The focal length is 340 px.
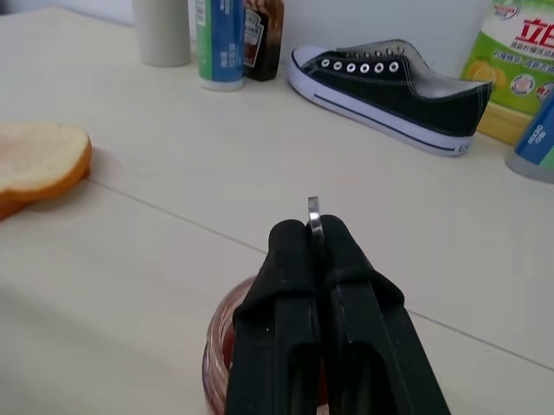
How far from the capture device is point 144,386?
0.162 meters

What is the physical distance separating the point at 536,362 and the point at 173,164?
0.291 meters

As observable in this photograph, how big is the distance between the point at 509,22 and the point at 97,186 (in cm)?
43.7

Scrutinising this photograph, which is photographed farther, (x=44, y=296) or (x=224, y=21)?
(x=224, y=21)

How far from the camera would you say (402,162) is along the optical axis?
35.3 cm

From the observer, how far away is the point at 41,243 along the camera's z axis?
0.733 feet

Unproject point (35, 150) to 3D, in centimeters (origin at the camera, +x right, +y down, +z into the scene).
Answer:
(-18.4, -4.5, 26.3)

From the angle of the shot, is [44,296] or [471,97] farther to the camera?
[471,97]

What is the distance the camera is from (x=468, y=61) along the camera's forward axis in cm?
40.3

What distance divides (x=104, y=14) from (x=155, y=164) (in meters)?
0.515

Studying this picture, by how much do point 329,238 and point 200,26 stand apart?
0.398m

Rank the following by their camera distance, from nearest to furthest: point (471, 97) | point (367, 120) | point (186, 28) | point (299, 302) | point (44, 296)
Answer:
point (299, 302) → point (44, 296) → point (471, 97) → point (367, 120) → point (186, 28)

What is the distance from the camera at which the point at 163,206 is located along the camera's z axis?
0.860 feet

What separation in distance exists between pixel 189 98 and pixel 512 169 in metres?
0.375

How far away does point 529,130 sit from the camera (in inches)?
13.54

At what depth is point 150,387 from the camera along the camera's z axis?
0.162m

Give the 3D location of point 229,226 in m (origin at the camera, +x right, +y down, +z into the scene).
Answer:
(-0.032, 0.013, 0.253)

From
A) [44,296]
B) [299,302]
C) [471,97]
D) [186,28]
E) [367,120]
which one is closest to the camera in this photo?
[299,302]

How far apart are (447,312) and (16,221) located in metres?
0.294

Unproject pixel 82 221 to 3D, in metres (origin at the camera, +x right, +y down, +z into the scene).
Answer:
(-0.135, 0.010, 0.242)

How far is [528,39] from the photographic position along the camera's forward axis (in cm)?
35.2

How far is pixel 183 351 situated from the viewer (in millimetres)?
177
